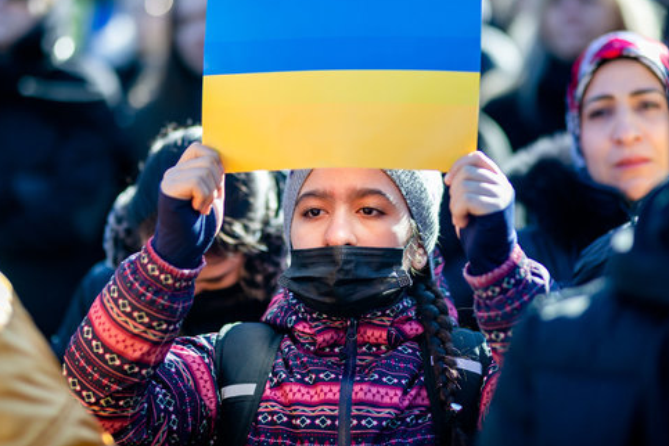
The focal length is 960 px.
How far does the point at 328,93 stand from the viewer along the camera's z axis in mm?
2417

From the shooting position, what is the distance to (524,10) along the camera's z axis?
6102mm

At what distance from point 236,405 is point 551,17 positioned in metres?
3.01

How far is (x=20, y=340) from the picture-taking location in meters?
1.89

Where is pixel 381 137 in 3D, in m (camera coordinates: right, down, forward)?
(0.12, -0.21, 2.38)

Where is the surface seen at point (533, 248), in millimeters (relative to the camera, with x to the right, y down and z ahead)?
(651, 83, 3138)

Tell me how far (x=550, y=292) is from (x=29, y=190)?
2.78 m

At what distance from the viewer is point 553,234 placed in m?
3.19

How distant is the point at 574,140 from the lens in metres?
3.48

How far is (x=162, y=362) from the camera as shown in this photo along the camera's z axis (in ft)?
8.19

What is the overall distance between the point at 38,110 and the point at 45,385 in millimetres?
3014

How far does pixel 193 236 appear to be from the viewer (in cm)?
233

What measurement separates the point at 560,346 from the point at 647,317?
163 mm

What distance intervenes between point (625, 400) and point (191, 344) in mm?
1319

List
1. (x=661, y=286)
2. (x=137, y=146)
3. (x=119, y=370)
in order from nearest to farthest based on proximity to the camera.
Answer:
(x=661, y=286) → (x=119, y=370) → (x=137, y=146)

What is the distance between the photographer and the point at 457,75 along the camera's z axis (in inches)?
93.8

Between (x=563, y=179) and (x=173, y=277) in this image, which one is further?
(x=563, y=179)

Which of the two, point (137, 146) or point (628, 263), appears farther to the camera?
point (137, 146)

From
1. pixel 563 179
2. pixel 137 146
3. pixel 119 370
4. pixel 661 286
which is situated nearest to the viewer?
pixel 661 286

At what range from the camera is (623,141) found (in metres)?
3.17

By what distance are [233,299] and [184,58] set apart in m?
2.25

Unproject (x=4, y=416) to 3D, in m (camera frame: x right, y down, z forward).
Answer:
(-0.61, 0.36, 1.79)

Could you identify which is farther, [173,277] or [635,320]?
[173,277]
